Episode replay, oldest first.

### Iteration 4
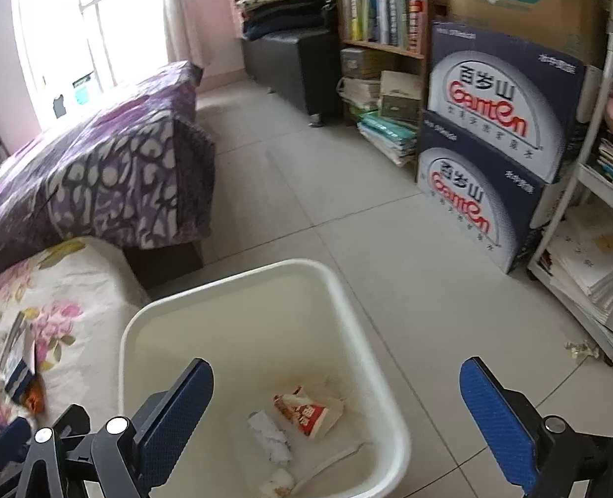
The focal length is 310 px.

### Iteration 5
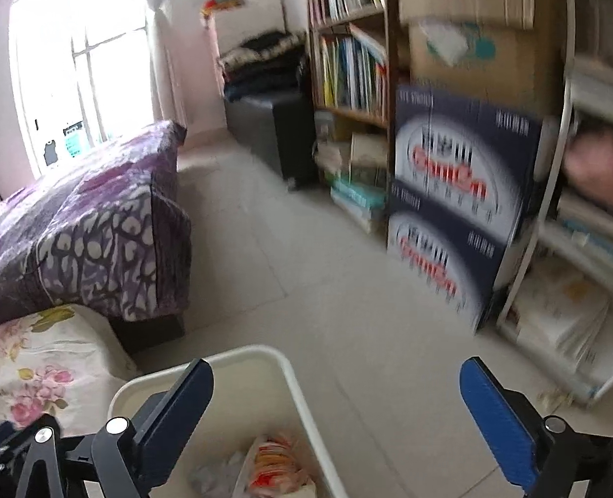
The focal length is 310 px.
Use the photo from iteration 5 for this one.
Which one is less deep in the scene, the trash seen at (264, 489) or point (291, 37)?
the trash seen at (264, 489)
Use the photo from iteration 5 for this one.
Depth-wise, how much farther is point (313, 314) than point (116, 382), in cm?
39.7 centimetres
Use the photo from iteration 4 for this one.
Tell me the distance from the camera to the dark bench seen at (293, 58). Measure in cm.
97.5 centimetres
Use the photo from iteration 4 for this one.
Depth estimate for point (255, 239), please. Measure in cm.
72.7 centimetres
